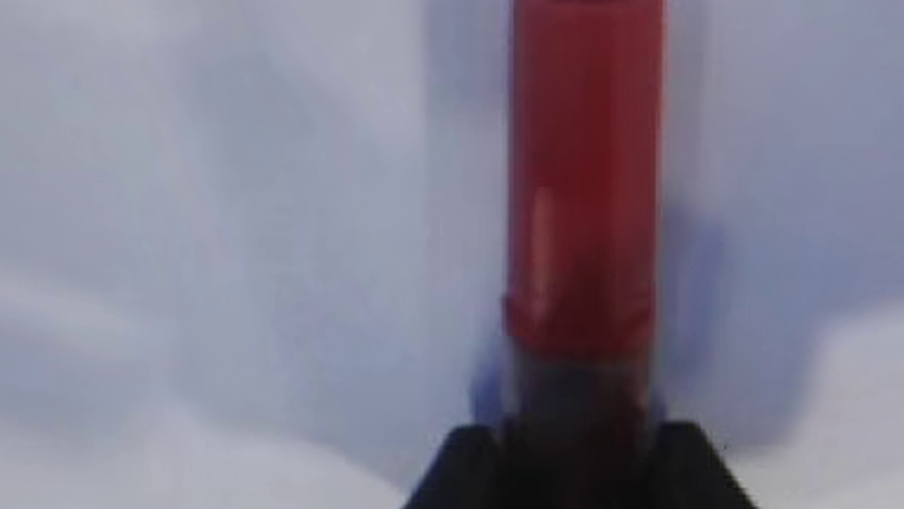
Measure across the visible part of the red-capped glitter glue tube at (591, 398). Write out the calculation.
Actual size ≈ 1.2 cm
Opposite edges: (509, 396), (646, 400)
Apparent size = √((646 - 509)² + (400 - 396)²) = 137 px
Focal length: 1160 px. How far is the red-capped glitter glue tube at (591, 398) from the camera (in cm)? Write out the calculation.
Depth = focal length × actual size / apparent size = 1160 × 1.2 / 137 = 10.2 cm
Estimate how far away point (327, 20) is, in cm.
10.1
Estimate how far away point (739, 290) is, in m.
0.112
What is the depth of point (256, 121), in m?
0.106
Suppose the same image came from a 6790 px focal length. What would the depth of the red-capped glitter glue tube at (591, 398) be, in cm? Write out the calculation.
Depth = focal length × actual size / apparent size = 6790 × 1.2 / 137 = 59.5 cm
